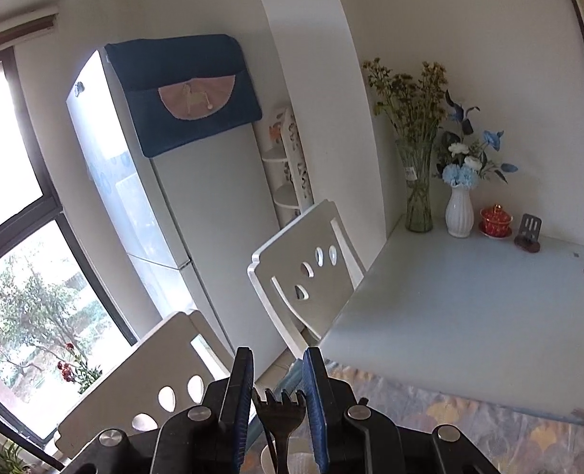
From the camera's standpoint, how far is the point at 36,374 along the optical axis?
101.6cm

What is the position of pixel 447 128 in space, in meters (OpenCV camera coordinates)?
(0.471, -0.347, 0.762)

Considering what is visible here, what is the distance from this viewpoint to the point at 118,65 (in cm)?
66.5

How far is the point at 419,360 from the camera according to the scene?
47.2cm

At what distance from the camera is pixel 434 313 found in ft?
1.87

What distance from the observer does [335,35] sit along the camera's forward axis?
0.66 meters

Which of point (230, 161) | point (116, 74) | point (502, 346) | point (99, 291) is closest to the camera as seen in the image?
point (502, 346)

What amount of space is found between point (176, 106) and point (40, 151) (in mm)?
876

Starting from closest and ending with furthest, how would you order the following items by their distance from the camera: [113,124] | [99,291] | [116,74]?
[116,74] < [113,124] < [99,291]

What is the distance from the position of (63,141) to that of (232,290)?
3.691 ft

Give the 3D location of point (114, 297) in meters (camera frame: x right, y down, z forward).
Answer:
(-0.983, 0.307, 1.383)

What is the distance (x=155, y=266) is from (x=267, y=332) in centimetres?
62.7

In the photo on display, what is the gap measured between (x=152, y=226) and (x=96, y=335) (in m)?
0.97

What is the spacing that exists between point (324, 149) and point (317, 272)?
1.249 feet

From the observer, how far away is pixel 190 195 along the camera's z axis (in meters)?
0.97

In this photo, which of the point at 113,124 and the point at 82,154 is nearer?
the point at 113,124

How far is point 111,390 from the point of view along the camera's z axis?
1.175 ft

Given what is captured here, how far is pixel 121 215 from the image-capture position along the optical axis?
1.07 metres

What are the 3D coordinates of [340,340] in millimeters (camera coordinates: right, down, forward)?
(102, 207, 566)

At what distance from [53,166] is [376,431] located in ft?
5.26

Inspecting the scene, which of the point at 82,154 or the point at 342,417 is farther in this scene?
the point at 82,154

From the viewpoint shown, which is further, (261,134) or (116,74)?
(261,134)

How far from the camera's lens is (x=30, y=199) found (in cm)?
102.9
